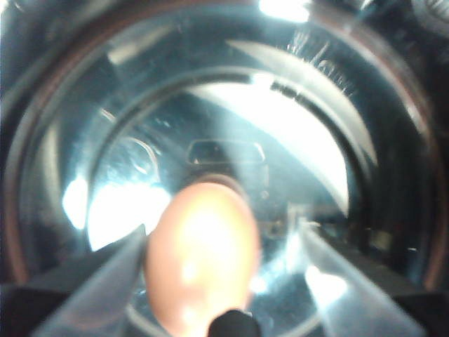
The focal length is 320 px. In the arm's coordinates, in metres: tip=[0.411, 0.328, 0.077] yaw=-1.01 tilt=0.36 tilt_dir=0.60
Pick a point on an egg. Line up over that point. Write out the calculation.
Egg: at (202, 257)
Spot straight below the gripper: (229, 228)
Gap right in the picture ≈ -0.008 m
Gap up in the picture ≈ -0.002 m
Picture right, in the arm's axes = (cos(yaw), sin(yaw)) = (cos(-1.01), sin(-1.01)) = (0.532, -0.847)
Picture up, in the arm's axes = (-sin(yaw), cos(yaw)) = (0.847, 0.532)
Move = gap right × picture right + gap up × picture up = -0.008 × (0.532, -0.847) + (-0.002) × (0.847, 0.532) = (-0.006, 0.006) m
Goal = tip + move = (0.411, 0.328) + (-0.006, 0.006) = (0.405, 0.334) m
Distance to move = √((-0.006)² + 0.006²) = 0.008 m
Already lined up (within 0.02 m)? 0.008 < 0.02, so yes
